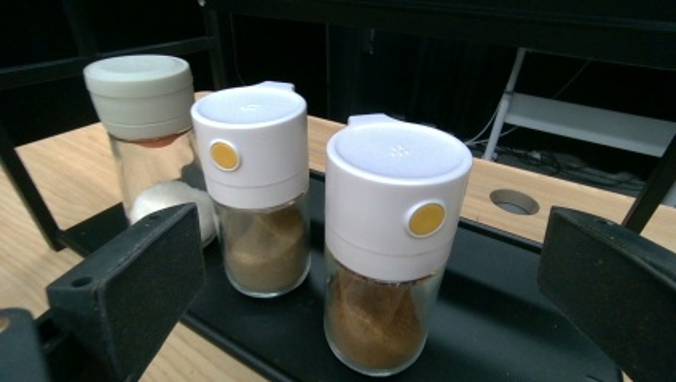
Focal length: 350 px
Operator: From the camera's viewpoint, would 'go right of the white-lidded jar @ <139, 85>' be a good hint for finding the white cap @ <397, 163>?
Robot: Yes
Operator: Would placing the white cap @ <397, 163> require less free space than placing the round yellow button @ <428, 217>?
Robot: No
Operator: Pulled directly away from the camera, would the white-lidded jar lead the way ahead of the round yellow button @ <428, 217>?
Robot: Yes
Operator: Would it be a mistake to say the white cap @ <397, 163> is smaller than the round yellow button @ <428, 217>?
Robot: Yes
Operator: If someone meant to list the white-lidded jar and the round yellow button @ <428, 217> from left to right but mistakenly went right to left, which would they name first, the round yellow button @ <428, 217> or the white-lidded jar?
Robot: The round yellow button
